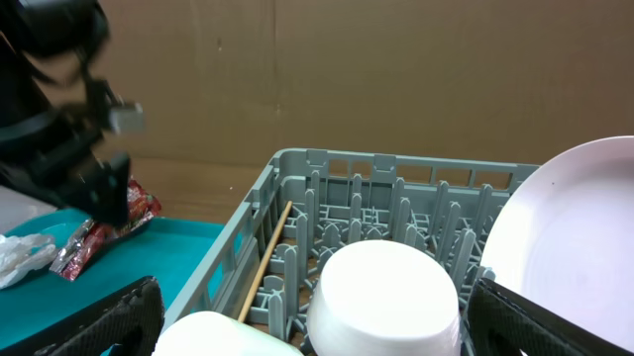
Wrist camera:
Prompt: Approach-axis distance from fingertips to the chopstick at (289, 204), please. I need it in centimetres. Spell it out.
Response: Thirty-three centimetres.

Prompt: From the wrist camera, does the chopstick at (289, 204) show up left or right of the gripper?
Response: Left.

